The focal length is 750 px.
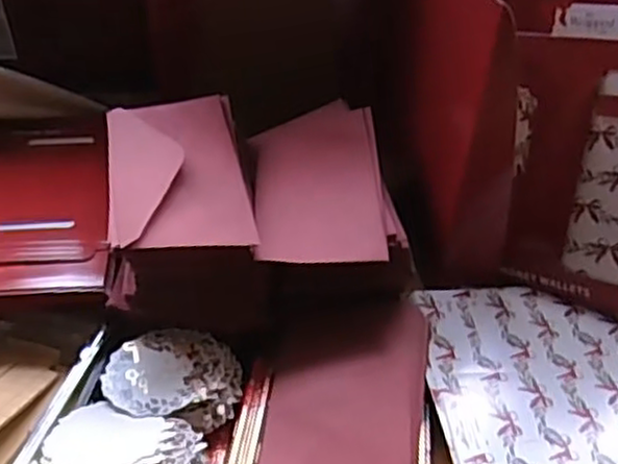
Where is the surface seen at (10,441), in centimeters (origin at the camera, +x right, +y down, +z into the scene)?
(-18.7, 13.2, 46.2)

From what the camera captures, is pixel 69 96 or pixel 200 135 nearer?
pixel 200 135

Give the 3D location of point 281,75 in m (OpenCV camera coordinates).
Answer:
(-0.025, -0.143, 0.697)

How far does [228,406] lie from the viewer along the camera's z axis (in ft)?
1.598

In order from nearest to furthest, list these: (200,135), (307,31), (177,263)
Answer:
(177,263) → (200,135) → (307,31)

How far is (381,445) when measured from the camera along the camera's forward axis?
0.453 meters

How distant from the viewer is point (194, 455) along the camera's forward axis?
0.440m

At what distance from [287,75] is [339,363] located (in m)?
0.307

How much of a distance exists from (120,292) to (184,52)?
0.251 m

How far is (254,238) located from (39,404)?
0.178 metres

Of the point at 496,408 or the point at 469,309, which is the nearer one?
the point at 496,408

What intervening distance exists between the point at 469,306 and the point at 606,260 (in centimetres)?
10.2

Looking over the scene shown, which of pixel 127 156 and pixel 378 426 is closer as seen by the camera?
pixel 378 426

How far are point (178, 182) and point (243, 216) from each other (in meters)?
0.053

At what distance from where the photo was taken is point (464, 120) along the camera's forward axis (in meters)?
0.529

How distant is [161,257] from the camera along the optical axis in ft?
1.680

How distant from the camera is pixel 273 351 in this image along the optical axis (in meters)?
0.515

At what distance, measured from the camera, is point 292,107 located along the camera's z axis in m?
0.708

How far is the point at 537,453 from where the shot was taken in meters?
0.443

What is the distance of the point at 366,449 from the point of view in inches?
17.81

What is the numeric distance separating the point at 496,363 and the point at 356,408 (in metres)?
0.104

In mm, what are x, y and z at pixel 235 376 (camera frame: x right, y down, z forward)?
(-50, 98, 499)

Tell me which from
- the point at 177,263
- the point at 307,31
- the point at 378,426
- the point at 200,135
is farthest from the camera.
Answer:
the point at 307,31
